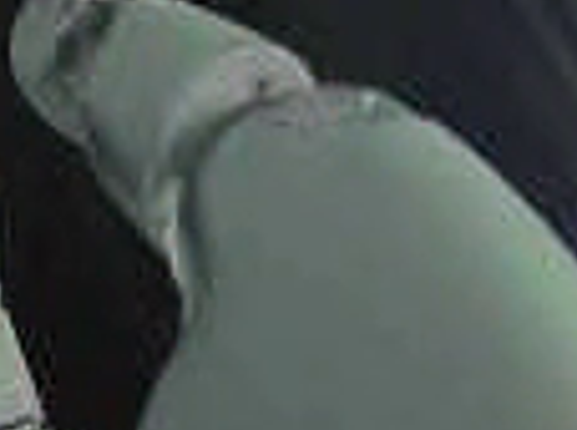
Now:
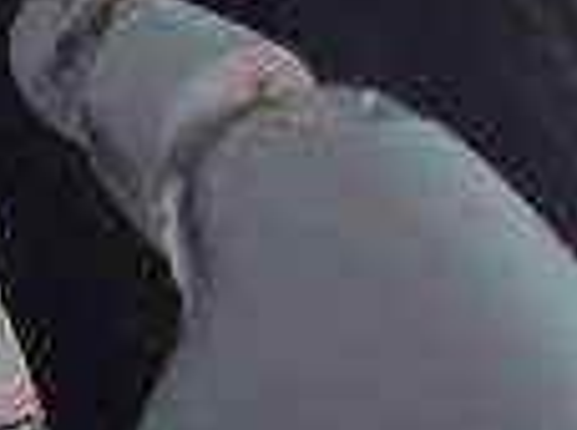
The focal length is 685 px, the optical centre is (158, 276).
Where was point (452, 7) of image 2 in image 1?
[449, 5]
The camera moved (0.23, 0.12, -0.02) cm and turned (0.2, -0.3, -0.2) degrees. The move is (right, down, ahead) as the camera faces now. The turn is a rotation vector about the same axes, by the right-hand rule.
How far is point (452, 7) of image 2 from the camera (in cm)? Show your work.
Same point in image 1: (449, 5)
Lens distortion: too large to triangulate
Depth by eye ≈ 103.7 cm
